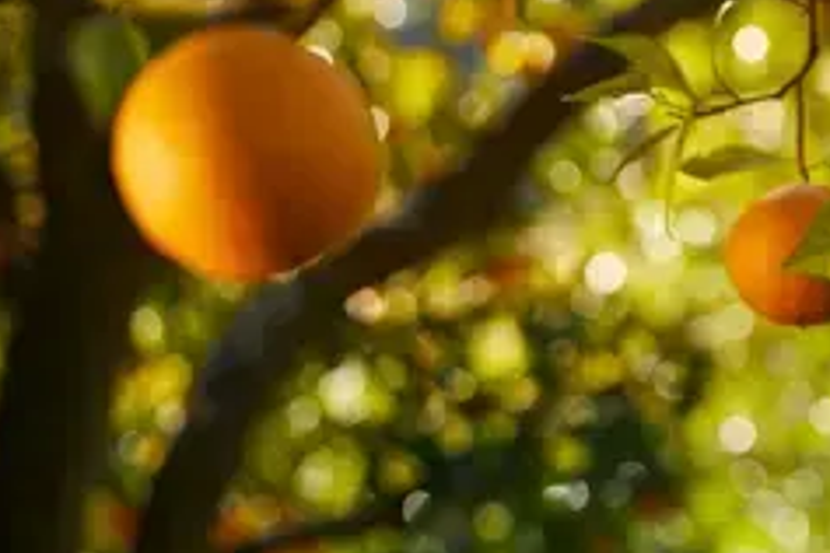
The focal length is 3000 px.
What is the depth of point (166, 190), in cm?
88.0
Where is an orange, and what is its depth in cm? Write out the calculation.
Location: (243, 152)
Edge pixels: (117, 124), (376, 183)
Size in the image = sqrt((376 - 117)**2 + (183 - 124)**2) = 266 px
True size ~ 7.8 cm
Depth = focal length * true size / size in the image = 3000 * 7.8 / 266 = 88.0 cm
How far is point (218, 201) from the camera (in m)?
0.876
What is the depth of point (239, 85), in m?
0.873
